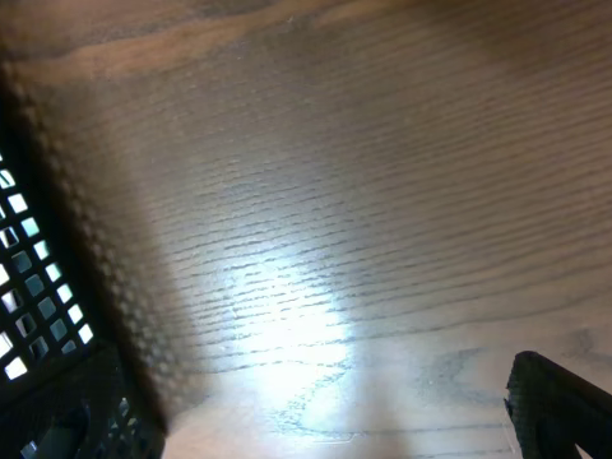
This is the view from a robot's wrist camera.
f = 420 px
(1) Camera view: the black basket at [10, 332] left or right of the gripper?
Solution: Left for the black basket at [10, 332].
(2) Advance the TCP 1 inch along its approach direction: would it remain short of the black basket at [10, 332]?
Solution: yes
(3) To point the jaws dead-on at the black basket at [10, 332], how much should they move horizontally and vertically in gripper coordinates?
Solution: It's 4.9 inches left and 1.5 inches down in the gripper's frame.
